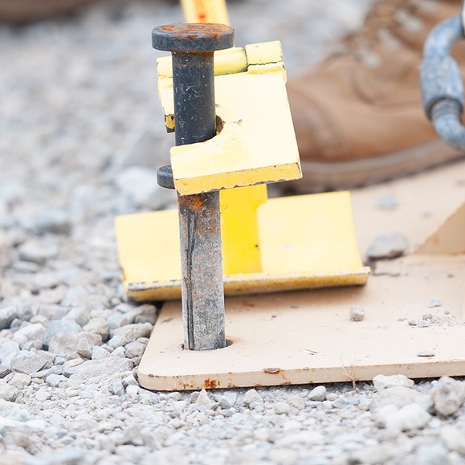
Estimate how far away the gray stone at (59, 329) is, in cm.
286.3
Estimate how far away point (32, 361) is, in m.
2.821
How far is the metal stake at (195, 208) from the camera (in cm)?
277.0
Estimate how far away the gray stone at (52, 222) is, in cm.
304.5
